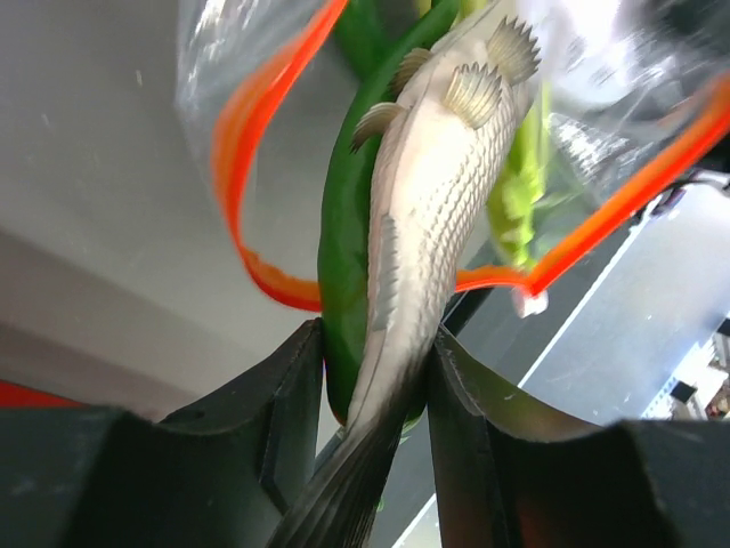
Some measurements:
<question>At what distance from the camera does the grey fish at (439, 194) appear? Measure in centimeters.</question>
<answer>11.7 centimeters</answer>
<question>camera to the spot at (248, 417) distance pls
Measure in centimeters.</question>
<answer>7.1 centimeters</answer>
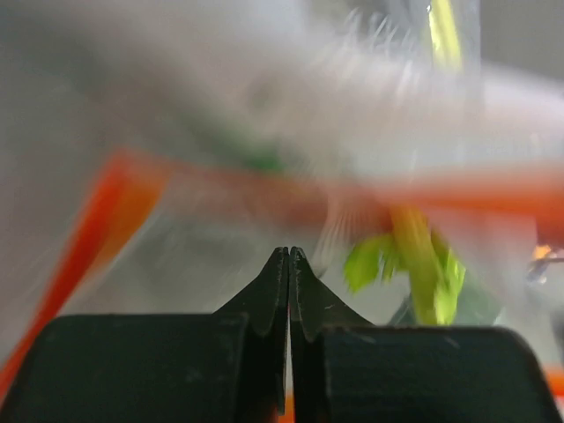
<question>At what distance from the camera does the spot at (440, 24) appear? Measure in centimeters.</question>
<answer>22.0 centimeters</answer>
<question>camera to the celery-like stalk at (414, 256) distance pls
Measure in centimeters.</question>
<answer>16.7 centimeters</answer>
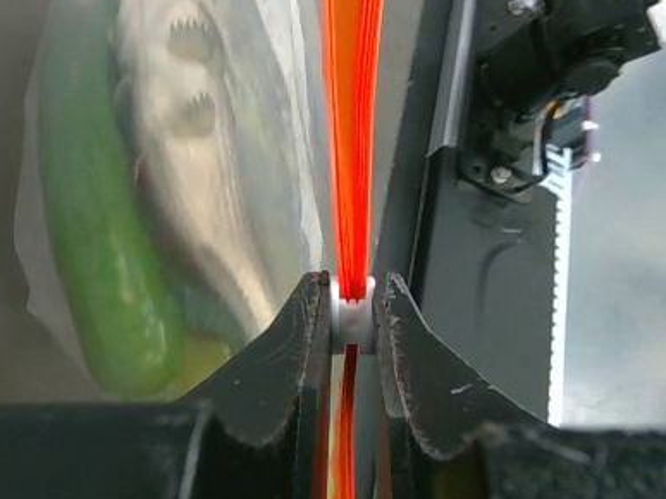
<question>At what distance from the camera does the spot at (31, 136) appear? Measure in centimeters.</question>
<answer>35.1 centimeters</answer>
<question>camera to the spot at (482, 243) distance pls
Measure in centimeters.</question>
<answer>48.7 centimeters</answer>
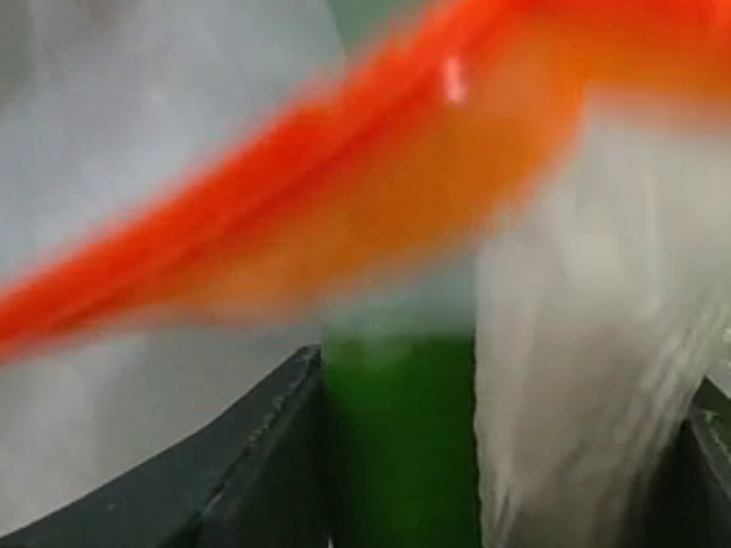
<question>At what distance from the camera does the spot at (34, 90) appear? Measure in centimeters.</question>
<answer>16.2 centimeters</answer>
<question>camera to the spot at (355, 368) distance pls
Measure in centimeters.</question>
<answer>13.0 centimeters</answer>
